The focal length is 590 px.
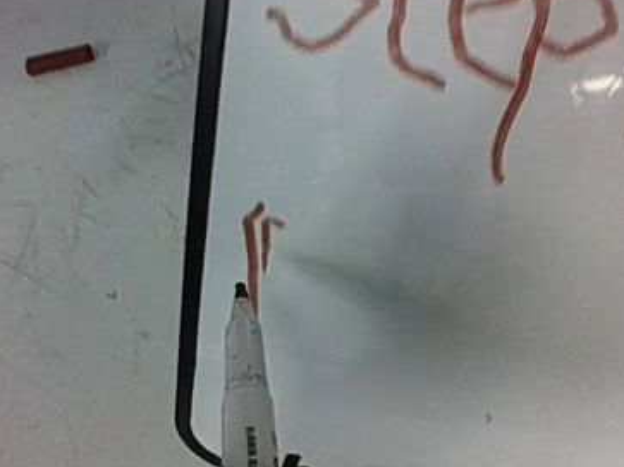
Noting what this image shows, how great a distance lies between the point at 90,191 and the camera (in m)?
0.291

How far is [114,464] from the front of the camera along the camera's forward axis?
22.7 cm

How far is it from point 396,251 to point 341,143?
0.106 ft

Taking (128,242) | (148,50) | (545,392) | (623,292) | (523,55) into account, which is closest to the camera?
(523,55)

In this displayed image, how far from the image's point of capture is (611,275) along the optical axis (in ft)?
0.467

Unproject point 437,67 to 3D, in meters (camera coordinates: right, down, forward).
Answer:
(0.029, -0.037, 0.127)

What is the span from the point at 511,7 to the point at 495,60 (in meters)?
0.012

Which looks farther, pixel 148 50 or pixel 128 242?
pixel 148 50

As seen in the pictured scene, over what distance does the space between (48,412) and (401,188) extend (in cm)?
18.9

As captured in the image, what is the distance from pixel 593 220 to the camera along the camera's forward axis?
137 millimetres

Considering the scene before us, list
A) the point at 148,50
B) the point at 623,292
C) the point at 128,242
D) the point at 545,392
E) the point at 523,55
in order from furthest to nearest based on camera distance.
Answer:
the point at 148,50, the point at 128,242, the point at 545,392, the point at 623,292, the point at 523,55

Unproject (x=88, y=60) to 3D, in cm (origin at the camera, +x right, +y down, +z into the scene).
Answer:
(-13.7, -10.7, 33.5)

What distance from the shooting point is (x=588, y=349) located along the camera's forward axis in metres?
0.154

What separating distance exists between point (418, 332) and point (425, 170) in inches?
1.90

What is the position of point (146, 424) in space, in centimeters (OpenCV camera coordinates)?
(-6.9, 8.3, 23.7)

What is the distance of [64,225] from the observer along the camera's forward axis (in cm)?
28.1

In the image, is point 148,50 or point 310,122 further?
point 148,50

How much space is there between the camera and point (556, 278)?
146 millimetres

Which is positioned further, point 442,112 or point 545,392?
point 545,392

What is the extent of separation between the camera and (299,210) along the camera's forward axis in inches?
5.95

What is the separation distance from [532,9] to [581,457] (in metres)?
0.141

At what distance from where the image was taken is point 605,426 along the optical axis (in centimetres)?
16.6

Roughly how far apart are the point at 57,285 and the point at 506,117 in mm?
221
